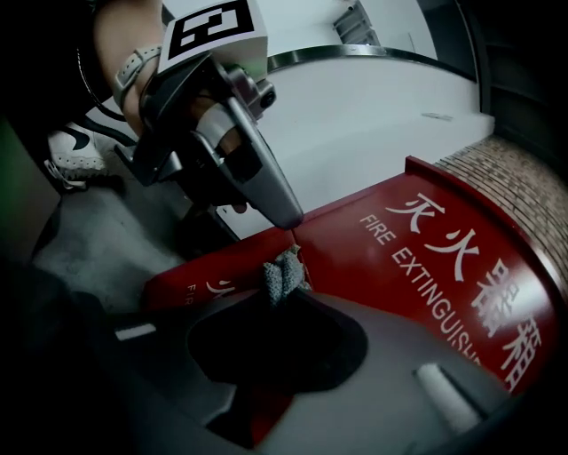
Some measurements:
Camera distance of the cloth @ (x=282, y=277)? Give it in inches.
Around 4.1 in.

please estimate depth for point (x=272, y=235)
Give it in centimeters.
Around 17.5 cm.

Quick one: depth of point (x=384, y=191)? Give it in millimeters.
Around 153 mm.

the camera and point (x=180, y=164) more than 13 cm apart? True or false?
False.

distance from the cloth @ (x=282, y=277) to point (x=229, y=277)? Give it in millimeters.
Around 83 mm.

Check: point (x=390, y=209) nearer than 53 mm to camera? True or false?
False.

